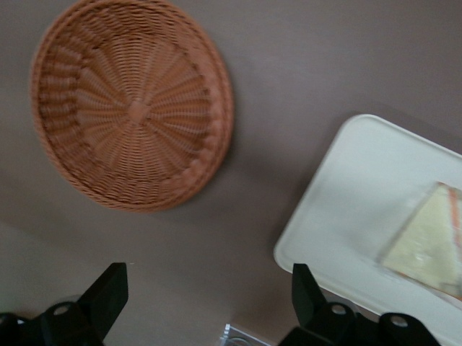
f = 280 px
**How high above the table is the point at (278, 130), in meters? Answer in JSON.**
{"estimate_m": 0.00}

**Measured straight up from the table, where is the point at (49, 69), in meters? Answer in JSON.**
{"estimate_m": 0.05}

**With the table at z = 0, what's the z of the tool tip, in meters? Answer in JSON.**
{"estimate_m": 0.27}

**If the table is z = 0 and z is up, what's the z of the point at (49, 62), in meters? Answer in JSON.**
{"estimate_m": 0.05}

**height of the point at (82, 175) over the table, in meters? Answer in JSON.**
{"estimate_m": 0.04}

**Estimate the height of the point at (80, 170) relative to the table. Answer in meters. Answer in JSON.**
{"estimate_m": 0.04}

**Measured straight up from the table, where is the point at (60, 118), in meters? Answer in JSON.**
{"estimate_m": 0.03}

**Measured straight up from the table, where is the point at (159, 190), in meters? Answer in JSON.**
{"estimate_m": 0.03}

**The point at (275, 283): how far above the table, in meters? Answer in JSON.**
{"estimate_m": 0.00}

